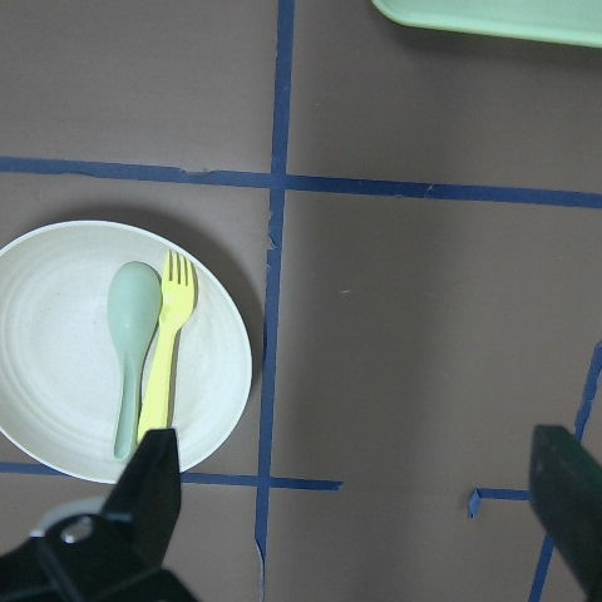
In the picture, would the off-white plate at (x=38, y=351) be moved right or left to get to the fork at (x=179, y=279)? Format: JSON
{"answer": "right"}
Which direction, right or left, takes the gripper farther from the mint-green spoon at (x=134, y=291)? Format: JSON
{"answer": "right"}
